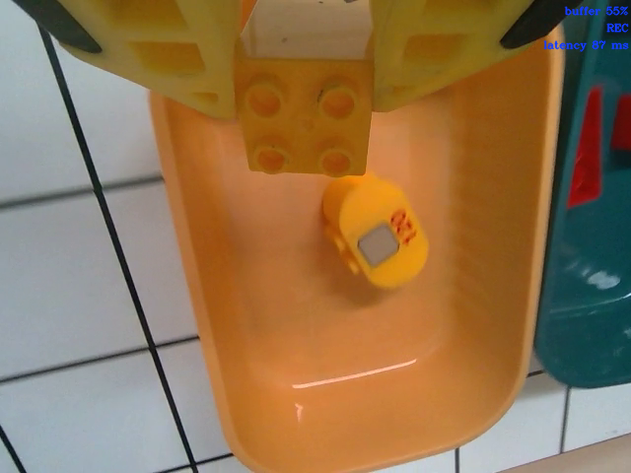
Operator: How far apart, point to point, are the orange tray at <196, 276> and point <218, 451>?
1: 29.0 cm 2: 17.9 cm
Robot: 2
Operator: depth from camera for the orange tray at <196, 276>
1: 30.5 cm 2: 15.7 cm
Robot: 2
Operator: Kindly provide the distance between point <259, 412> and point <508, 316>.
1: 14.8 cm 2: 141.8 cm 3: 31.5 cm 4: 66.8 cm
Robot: 1
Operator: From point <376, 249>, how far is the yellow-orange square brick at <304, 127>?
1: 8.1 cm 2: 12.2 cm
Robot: 2
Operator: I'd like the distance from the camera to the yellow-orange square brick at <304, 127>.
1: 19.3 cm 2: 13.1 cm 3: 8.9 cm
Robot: 3
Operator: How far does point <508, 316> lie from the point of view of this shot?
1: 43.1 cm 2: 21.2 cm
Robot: 2
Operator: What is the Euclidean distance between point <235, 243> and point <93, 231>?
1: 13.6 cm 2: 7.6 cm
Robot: 2
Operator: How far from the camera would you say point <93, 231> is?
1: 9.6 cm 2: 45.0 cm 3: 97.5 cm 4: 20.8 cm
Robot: 4
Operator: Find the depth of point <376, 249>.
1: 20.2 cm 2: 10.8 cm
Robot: 1
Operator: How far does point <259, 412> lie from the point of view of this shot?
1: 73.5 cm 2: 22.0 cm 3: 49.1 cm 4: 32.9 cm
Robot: 2
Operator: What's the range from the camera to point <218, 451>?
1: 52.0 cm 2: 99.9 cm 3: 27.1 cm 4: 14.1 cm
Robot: 3
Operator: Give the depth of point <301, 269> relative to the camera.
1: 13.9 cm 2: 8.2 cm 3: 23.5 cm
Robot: 3
